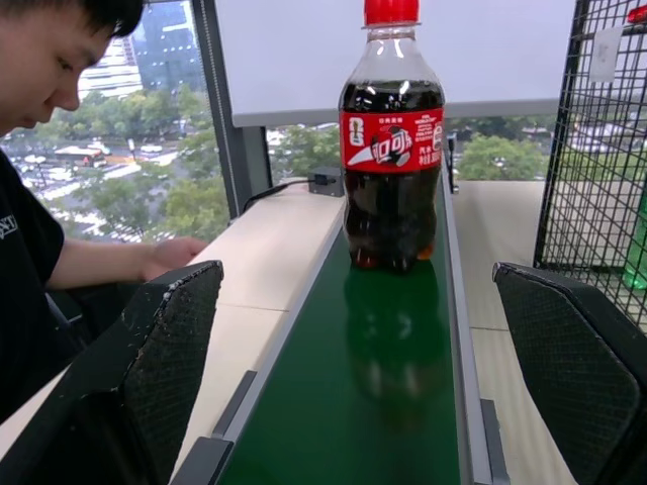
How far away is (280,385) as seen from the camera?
16.5cm

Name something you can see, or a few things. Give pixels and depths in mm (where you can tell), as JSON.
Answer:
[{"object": "conveyor", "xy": [383, 383]}, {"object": "cola bottle", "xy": [391, 152], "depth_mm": 226}]

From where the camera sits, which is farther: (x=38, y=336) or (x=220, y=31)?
(x=220, y=31)

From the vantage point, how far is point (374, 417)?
146 mm

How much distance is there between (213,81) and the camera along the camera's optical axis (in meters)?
0.83

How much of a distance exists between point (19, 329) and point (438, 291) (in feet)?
1.85

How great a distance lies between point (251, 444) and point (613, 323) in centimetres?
12.0

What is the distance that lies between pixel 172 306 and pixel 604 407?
0.239 ft

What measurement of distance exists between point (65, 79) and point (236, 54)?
0.43 metres

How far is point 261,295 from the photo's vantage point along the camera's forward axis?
367mm

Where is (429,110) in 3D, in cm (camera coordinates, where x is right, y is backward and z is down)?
(5.9, -22.1, -7.4)

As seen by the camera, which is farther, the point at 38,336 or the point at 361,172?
the point at 38,336

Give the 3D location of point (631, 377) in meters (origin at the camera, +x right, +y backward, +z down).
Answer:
(0.045, -0.058, 0.020)

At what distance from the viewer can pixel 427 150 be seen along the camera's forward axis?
229 millimetres

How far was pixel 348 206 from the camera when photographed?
26.2cm

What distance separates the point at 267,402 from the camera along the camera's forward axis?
0.16 metres

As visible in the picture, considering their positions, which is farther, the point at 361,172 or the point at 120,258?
the point at 120,258

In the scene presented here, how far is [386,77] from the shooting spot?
21.9cm
